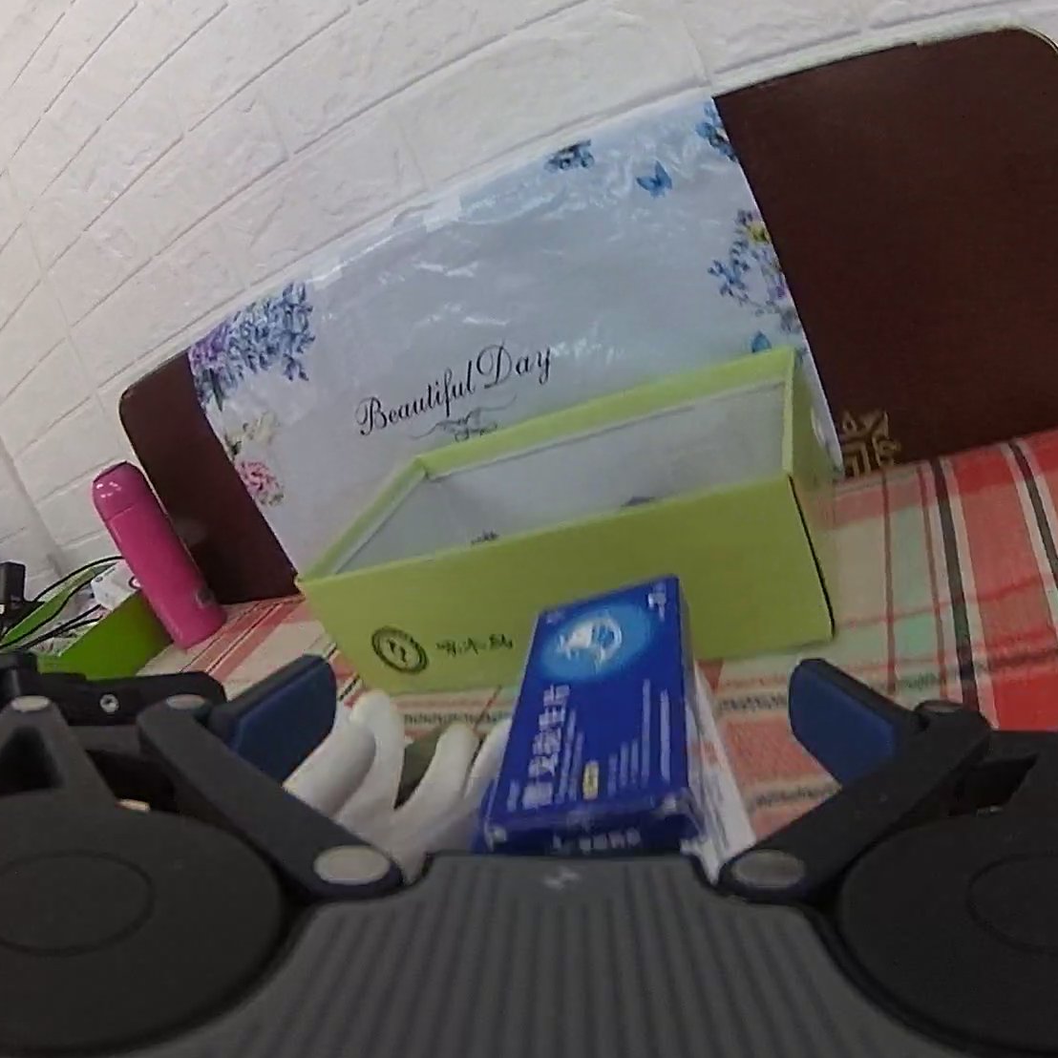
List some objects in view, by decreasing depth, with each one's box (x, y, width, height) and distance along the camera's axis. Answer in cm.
- green tray: [34, 593, 136, 86], 61.9 cm
- pink bottle: [92, 462, 133, 186], 60.5 cm
- green open box: [299, 349, 534, 342], 43.7 cm

